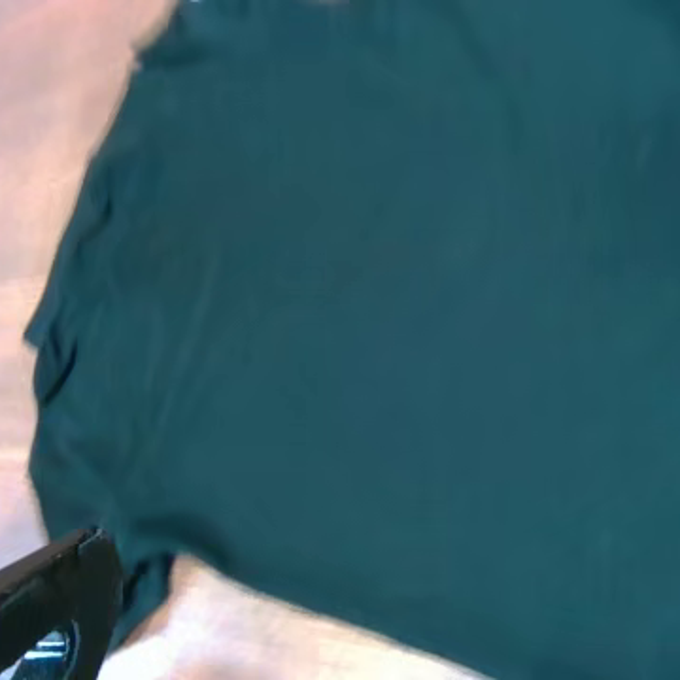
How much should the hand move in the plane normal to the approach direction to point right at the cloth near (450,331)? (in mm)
Move the gripper 24 mm right and 68 mm down.

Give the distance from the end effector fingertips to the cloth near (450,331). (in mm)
Looks like 252 mm.

